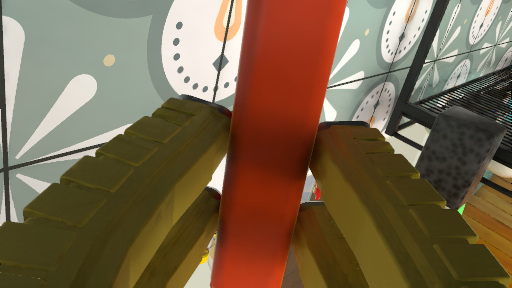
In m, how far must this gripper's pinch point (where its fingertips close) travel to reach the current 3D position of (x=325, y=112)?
0.696

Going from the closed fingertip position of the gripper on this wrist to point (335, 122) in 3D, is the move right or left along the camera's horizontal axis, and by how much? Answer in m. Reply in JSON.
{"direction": "right", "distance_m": 0.021}

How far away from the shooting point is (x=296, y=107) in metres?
0.121

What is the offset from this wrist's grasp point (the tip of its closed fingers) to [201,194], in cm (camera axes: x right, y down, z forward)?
(-1.9, 0.5, 0.1)

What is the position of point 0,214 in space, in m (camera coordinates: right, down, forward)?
(-0.238, 0.066, 0.434)

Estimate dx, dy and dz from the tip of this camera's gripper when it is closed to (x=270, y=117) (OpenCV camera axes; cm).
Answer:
(0.2, -1.8, -2.4)

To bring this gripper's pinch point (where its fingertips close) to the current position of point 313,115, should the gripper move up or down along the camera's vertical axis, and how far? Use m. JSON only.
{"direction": "up", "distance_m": 0.018}

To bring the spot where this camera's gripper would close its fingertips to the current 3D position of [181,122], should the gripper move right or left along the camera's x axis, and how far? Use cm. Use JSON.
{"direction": "left", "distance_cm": 2.2}

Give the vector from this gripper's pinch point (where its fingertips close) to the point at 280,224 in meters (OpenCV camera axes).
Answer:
(0.005, 0.013, -0.007)

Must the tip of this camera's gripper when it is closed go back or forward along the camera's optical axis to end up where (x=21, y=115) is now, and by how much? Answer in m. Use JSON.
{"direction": "forward", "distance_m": 0.256}

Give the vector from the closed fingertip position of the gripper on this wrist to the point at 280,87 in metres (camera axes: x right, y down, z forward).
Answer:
(0.004, -0.025, -0.028)

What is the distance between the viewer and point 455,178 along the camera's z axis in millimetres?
809

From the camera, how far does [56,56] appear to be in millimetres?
401

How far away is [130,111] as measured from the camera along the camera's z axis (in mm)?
492

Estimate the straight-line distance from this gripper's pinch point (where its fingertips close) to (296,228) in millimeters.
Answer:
19

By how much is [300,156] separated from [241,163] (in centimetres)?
1.6

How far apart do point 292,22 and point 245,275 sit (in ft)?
0.268

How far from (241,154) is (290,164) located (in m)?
0.014

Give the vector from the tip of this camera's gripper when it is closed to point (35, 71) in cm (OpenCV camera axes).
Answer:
(-18.8, -7.2, 24.7)

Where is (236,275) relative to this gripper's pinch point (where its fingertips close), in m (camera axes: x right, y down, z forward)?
(-0.008, 0.031, 0.003)
